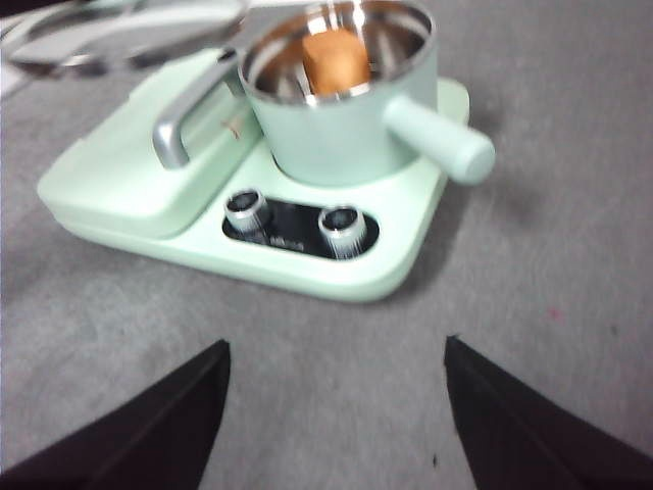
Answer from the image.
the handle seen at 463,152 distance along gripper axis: 0.177 metres
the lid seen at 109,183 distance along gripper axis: 0.286 metres
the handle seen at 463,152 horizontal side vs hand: right
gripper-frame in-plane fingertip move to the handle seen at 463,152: right by 0.078 metres, then up by 0.022 metres
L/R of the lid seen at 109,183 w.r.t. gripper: left
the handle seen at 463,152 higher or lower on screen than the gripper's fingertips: higher
